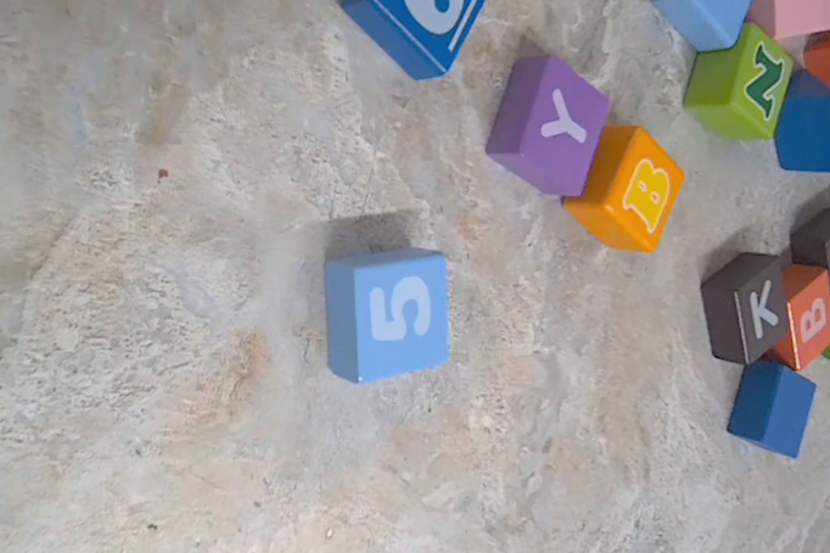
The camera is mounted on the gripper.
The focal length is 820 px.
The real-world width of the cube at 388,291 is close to 3.3 cm.
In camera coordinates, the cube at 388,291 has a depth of 21.0 cm.
